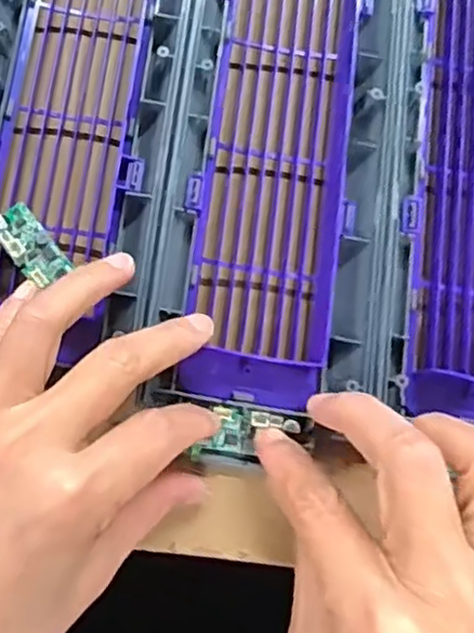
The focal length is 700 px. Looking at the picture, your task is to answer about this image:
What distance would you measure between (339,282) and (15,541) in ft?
0.51

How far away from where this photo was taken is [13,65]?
11.07 inches

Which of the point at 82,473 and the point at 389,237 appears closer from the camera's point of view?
the point at 82,473

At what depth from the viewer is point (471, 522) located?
22.8 cm

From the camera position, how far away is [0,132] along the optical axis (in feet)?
0.90

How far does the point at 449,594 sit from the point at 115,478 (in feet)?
0.32

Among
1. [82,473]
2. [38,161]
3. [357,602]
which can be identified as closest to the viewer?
[82,473]

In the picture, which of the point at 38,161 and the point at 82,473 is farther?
the point at 38,161

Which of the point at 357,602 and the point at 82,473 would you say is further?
the point at 357,602

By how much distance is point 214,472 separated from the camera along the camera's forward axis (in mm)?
282

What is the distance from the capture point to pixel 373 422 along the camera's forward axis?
0.23 m

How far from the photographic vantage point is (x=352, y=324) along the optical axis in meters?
0.28

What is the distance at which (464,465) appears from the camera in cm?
22.7

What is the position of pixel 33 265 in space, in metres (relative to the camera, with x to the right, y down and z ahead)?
(-0.080, -0.020, 0.266)

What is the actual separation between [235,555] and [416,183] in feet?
0.54

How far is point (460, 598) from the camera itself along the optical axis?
219 mm

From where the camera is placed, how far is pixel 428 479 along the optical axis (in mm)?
219

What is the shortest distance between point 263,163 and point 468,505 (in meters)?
0.15

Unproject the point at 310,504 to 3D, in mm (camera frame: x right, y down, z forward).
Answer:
(21, 59, 239)

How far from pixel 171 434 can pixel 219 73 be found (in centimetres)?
15.4

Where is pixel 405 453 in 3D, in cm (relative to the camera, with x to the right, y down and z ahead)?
(4.6, 3.8, 21.9)

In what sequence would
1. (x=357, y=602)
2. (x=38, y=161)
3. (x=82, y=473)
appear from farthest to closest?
1. (x=38, y=161)
2. (x=357, y=602)
3. (x=82, y=473)
